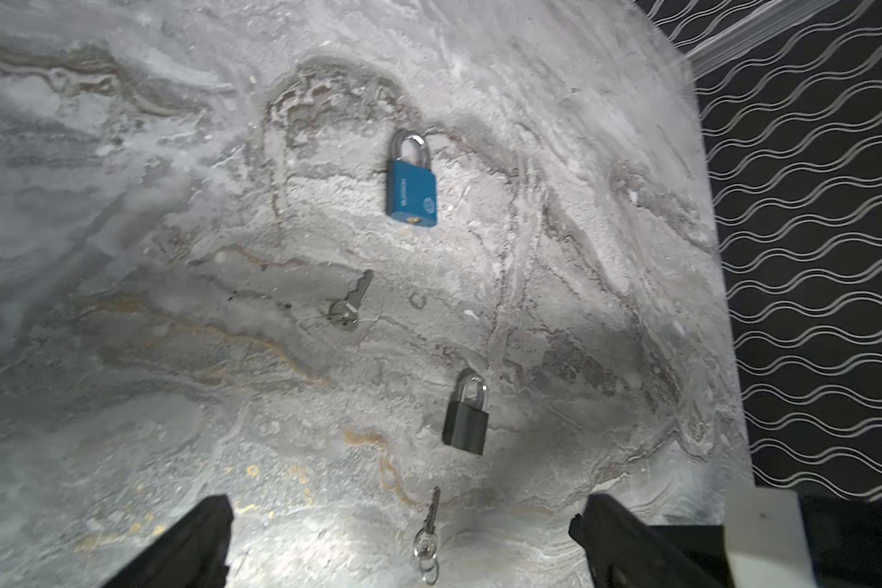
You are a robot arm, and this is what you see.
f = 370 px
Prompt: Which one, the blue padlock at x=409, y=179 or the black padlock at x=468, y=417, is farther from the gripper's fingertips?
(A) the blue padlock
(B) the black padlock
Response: (A)

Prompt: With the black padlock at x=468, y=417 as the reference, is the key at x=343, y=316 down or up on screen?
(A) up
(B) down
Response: (A)

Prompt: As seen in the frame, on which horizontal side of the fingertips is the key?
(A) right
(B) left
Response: (B)

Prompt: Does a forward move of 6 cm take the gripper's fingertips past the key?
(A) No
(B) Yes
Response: (A)

